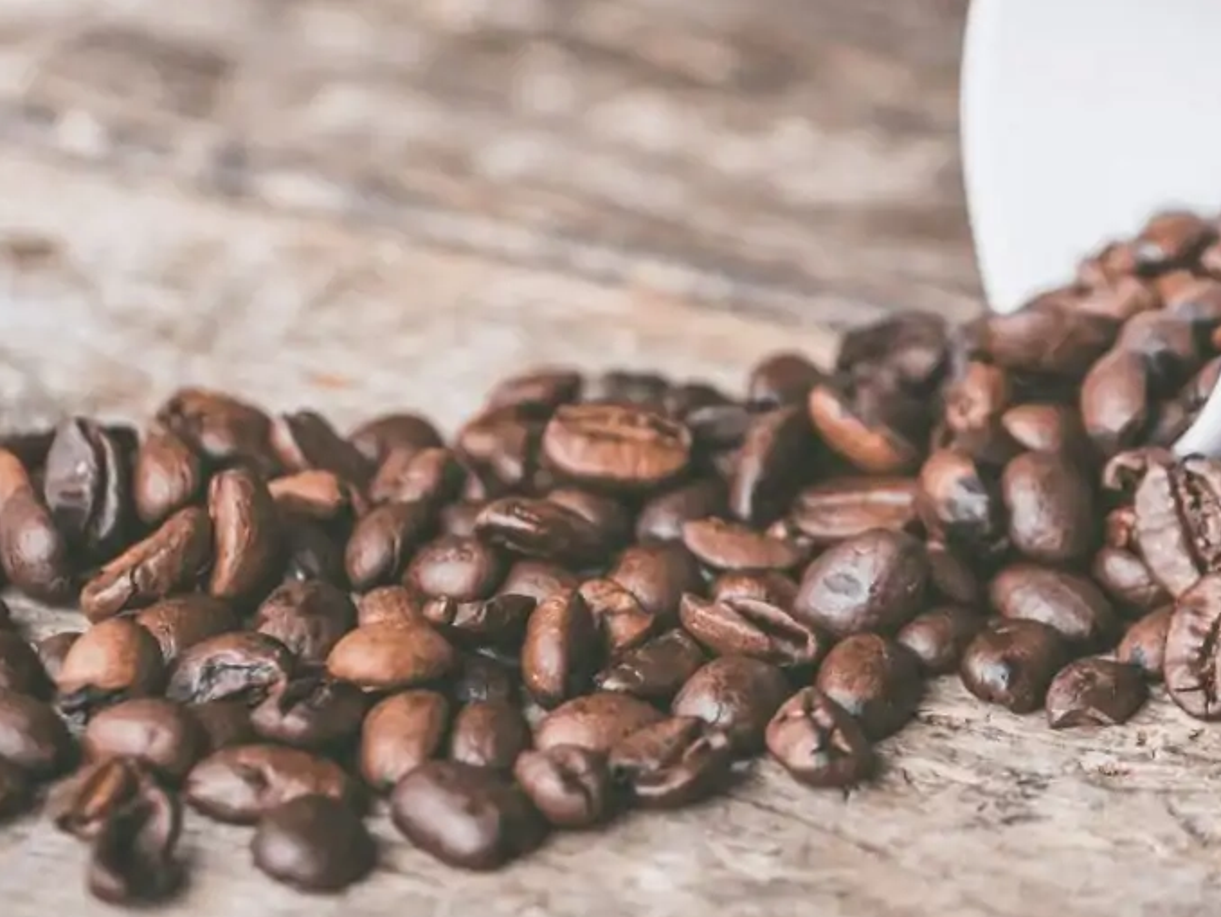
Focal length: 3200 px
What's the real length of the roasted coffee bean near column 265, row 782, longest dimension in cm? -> 1.2cm.
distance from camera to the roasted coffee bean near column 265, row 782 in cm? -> 22.0cm.
